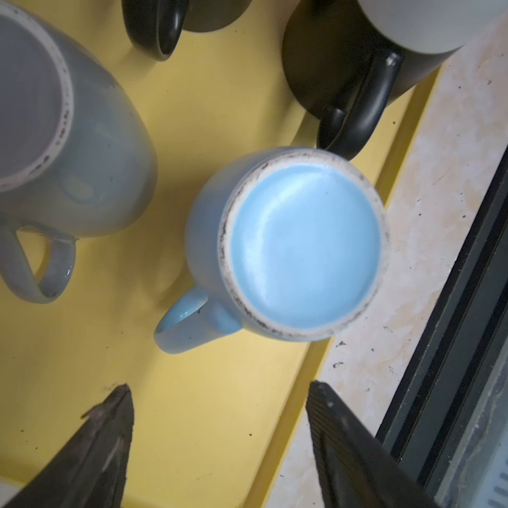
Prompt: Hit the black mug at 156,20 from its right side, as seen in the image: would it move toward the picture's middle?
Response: no

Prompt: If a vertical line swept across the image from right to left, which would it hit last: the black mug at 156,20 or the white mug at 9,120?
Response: the white mug

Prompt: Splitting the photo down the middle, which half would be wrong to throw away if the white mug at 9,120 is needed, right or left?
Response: left

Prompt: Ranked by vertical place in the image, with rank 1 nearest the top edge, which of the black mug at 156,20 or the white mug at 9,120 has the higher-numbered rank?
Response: the white mug

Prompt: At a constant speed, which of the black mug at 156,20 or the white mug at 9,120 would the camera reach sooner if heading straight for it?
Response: the white mug

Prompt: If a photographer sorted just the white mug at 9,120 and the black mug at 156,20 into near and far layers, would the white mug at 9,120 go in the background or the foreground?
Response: the foreground

